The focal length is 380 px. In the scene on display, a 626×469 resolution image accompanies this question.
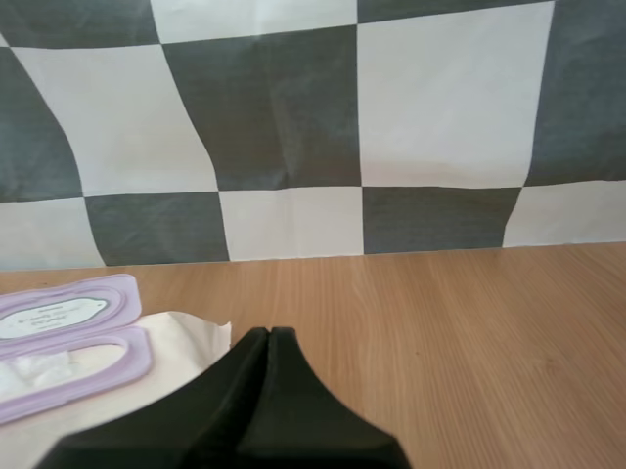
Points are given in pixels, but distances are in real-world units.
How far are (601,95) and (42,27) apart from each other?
475 millimetres

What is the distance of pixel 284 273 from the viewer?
412 mm

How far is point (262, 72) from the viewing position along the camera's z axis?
0.311 m

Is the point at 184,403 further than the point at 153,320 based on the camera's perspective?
No

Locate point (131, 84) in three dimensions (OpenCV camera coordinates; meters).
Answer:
(-0.162, -0.136, 0.332)

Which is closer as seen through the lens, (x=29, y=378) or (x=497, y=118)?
(x=29, y=378)

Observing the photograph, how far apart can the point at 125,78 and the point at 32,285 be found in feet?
0.872

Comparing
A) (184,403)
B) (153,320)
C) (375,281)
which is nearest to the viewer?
(184,403)

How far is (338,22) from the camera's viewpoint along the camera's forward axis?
0.949ft

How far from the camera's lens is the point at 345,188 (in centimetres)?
39.3

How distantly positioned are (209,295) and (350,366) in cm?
16.9

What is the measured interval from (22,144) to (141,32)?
7.88 inches

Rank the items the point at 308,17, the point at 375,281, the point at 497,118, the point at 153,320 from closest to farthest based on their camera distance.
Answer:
the point at 153,320, the point at 308,17, the point at 497,118, the point at 375,281

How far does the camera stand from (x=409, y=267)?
40.4 centimetres

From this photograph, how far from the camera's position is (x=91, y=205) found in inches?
16.60

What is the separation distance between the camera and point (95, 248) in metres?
0.442

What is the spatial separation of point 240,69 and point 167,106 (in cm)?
8.1

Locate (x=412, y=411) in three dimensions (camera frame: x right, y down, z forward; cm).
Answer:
(6.6, 11.8, 25.7)

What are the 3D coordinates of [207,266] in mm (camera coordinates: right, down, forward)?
(-123, 32, 435)

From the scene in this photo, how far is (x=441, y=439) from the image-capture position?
0.781 ft

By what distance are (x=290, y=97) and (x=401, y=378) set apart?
0.246 metres

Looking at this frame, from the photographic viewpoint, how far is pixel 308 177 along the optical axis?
1.270 feet

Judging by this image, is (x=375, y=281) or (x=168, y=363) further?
(x=375, y=281)
